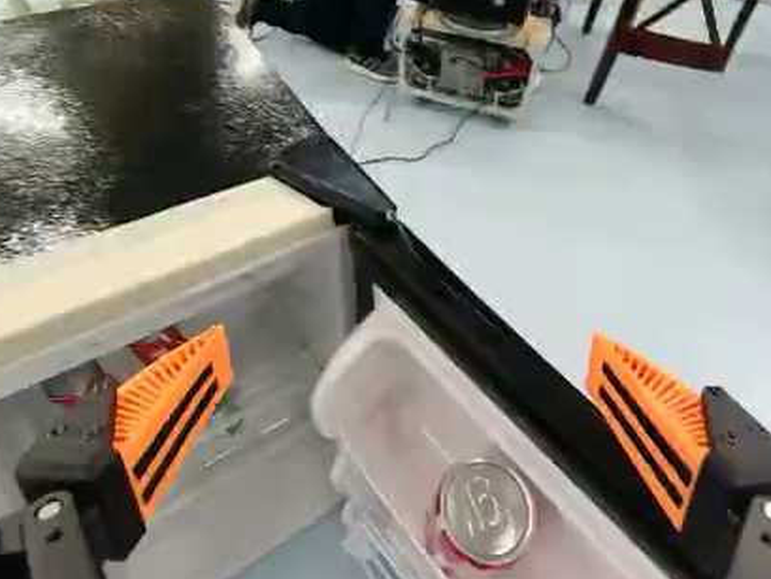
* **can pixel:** x=485, y=515
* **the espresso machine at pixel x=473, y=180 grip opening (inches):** Not in view
